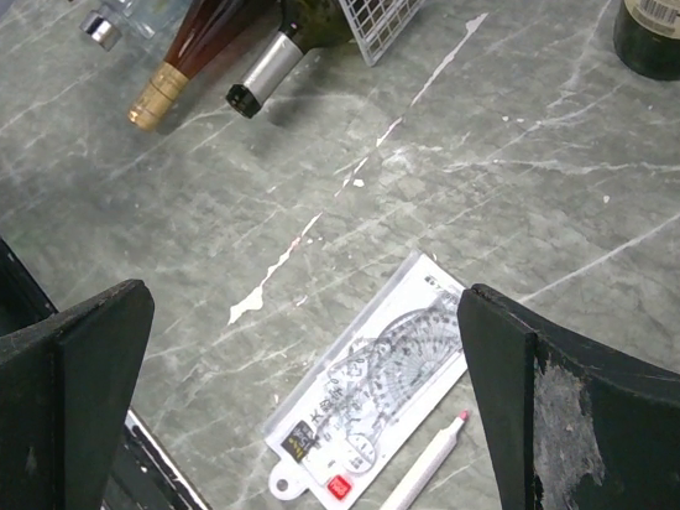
How much approach distance remains between the fingertips and the cork seen at (167, 82)? Tell me briefly.
Still 322 mm.

left or right to line up w/ the cork seen at (167, 82)? Answer in a sentence.
I'm going with left.

Euclidean distance, fingertips → the dark green wine bottle seen at (313, 29)? Answer in a sentence.
That's about 329 mm.

